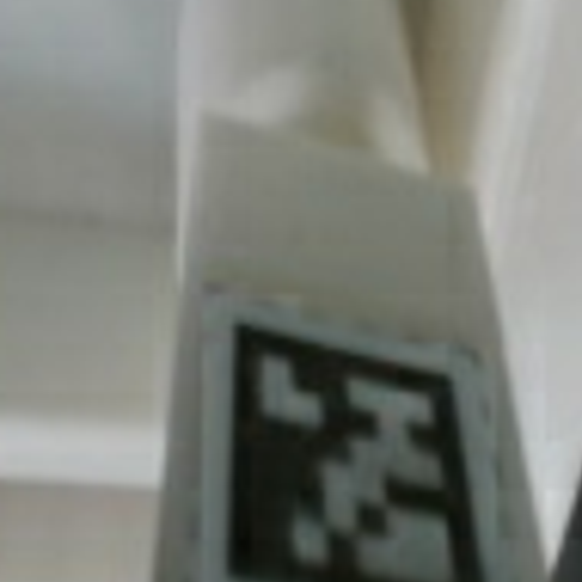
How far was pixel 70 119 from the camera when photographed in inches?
5.76

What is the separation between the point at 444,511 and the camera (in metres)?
0.08

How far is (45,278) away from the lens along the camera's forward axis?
0.15 meters

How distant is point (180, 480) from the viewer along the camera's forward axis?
0.07 m

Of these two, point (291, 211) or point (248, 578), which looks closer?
point (248, 578)

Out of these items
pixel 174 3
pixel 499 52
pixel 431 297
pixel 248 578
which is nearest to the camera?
pixel 248 578

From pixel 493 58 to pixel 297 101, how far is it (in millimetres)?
25

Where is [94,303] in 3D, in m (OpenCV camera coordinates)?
(-0.029, 0.001, 0.145)

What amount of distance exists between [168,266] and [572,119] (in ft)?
0.20

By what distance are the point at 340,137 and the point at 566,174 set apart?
32 mm

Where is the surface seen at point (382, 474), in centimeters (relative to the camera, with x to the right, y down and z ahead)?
(0.8, 0.8, 7.9)

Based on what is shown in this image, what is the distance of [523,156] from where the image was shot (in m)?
0.12

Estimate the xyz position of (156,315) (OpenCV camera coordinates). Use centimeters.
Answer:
(-2.0, 0.2, 14.6)

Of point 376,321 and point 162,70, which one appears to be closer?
point 376,321

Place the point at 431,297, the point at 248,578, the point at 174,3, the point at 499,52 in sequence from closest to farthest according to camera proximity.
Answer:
the point at 248,578 < the point at 431,297 < the point at 499,52 < the point at 174,3

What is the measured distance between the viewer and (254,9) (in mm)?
123

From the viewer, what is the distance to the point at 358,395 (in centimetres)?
8.4

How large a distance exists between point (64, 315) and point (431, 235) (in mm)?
65

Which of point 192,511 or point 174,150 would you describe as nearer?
point 192,511

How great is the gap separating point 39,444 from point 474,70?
6.5cm

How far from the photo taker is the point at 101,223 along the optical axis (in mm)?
153

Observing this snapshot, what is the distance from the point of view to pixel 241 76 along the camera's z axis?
11.8 cm
